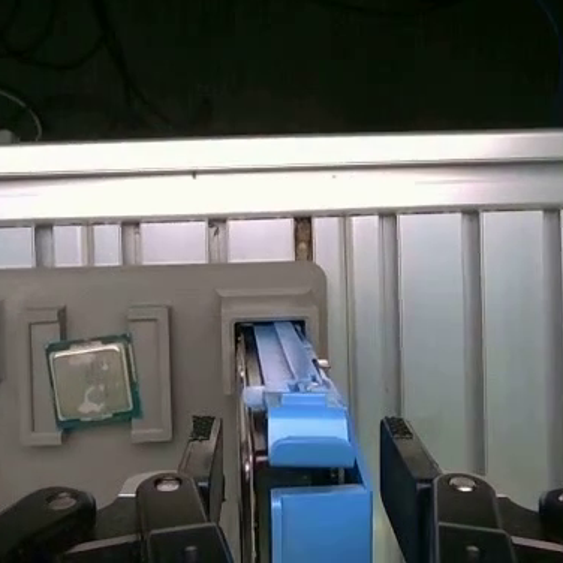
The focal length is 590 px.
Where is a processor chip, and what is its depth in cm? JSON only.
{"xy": [92, 381], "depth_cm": 25.3}
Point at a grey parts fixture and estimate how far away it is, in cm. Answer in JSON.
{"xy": [181, 292], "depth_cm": 26.7}
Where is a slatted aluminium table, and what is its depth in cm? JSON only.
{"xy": [541, 324], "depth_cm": 28.2}
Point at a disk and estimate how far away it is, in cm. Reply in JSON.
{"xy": [309, 443], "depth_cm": 12.6}
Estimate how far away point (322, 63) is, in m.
1.105
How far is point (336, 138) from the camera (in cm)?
27.7
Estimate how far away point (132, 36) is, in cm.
109.3
